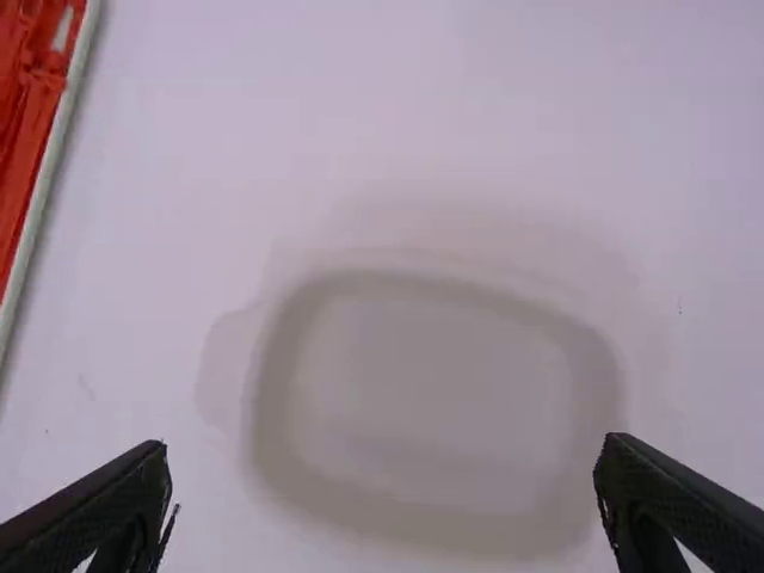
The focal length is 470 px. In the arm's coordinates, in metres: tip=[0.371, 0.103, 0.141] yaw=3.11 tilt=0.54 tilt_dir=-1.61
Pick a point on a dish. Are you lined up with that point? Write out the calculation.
Dish: pixel (418, 393)
Going straight down, the gripper lands at: (388, 380)
Error right in the image ≈ 0.017 m
Error up in the image ≈ -0.007 m
Image right, in the arm's axes = (cos(yaw), sin(yaw)) = (cos(3.11), sin(3.11)) = (-1.000, 0.032)
Image up, in the arm's axes = (-sin(yaw), cos(yaw)) = (-0.032, -1.000)
Move = error right · image right + error up · image up = 0.017 · (-1.000, 0.032) + (-0.007) · (-0.032, -1.000) = (-0.017, 0.008) m
New position = tip + move = (0.371, 0.103) + (-0.017, 0.008) = (0.354, 0.111) m
Length of the move = √((-0.017)² + 0.008²) = 0.019 m
Lined up (within 0.02 m)? 0.019 < 0.02, so yes
